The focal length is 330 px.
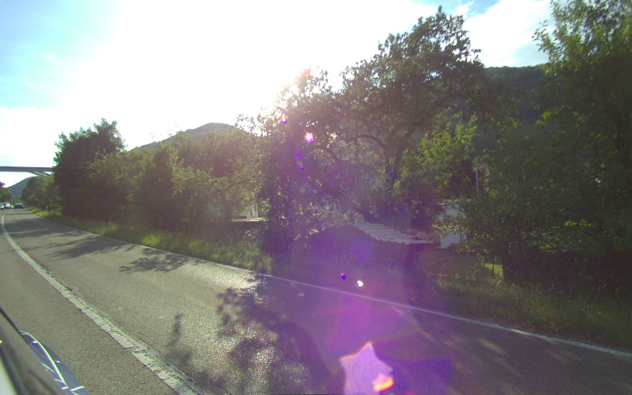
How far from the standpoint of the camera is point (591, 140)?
522 centimetres

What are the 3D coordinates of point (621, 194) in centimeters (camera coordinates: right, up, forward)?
(438, 2, 463)

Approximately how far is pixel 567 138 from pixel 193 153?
23.3 m

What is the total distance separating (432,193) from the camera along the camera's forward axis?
11.7 m

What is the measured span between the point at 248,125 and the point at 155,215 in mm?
7871

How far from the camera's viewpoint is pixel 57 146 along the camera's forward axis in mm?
27848

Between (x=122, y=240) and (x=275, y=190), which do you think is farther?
(x=122, y=240)

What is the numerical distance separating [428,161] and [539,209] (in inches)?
288

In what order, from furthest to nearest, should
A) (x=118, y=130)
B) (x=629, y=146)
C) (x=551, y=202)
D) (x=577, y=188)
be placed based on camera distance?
(x=118, y=130)
(x=577, y=188)
(x=629, y=146)
(x=551, y=202)

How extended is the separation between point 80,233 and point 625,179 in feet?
63.6

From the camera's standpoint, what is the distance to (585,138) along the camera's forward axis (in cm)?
568

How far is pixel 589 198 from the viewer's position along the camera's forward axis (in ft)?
15.4

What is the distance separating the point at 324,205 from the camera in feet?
30.1

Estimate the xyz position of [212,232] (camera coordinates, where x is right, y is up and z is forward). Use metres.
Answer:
(-4.50, -1.60, 14.96)

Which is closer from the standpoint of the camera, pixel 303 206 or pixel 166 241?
pixel 303 206

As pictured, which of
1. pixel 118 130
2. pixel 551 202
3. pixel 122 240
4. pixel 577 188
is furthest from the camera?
pixel 118 130

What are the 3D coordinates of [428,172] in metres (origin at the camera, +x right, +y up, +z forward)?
(4.08, 0.79, 11.41)

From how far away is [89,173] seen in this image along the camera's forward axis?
90.6 feet

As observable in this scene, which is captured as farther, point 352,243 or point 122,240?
point 122,240

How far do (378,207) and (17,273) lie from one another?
981 cm

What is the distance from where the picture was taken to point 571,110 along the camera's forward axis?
5.48 m

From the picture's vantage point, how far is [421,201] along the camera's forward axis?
10.5m

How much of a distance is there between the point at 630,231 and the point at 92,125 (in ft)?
118
